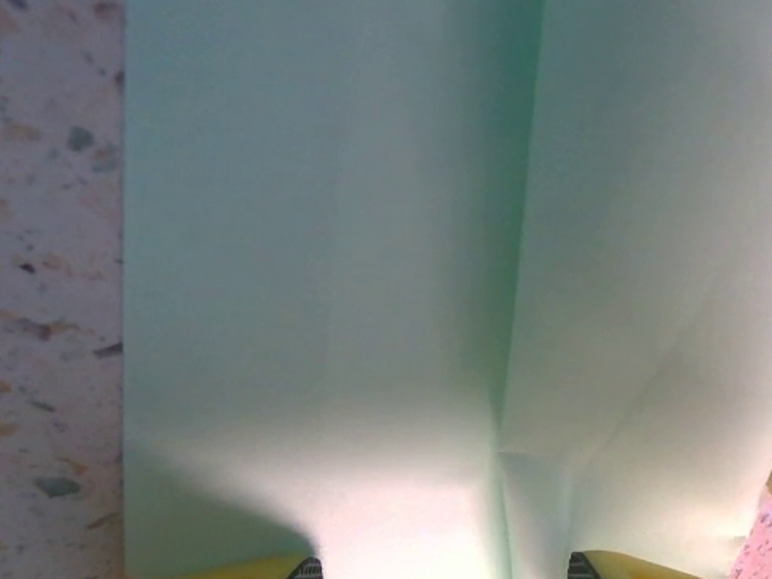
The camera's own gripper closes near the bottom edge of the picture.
What's the left-right separation from the fingertips to the paper near (495, 256)? Right by 0.7 cm.
how far is the paper near (495, 256) in front of gripper along the direction its pointing 1.0 cm.
Compute the up-down displacement of the paper near (495, 256) from the gripper's pointing axis in the gripper's frame. Up by 4.7 cm.
